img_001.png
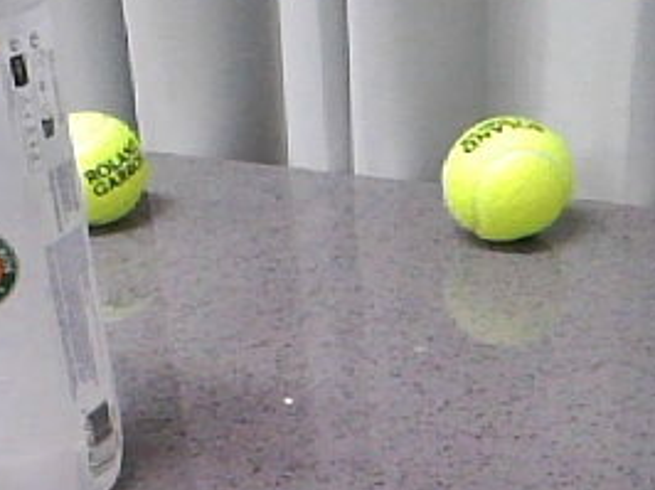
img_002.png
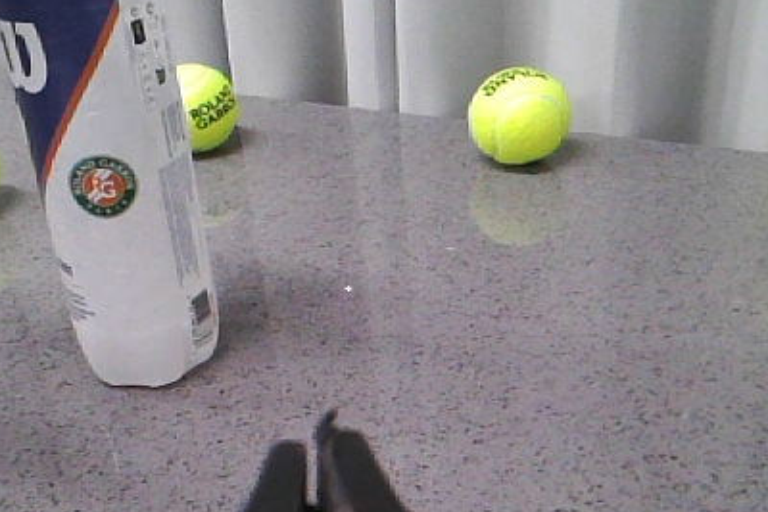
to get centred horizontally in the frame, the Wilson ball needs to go left.
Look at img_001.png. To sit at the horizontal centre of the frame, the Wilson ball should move left.
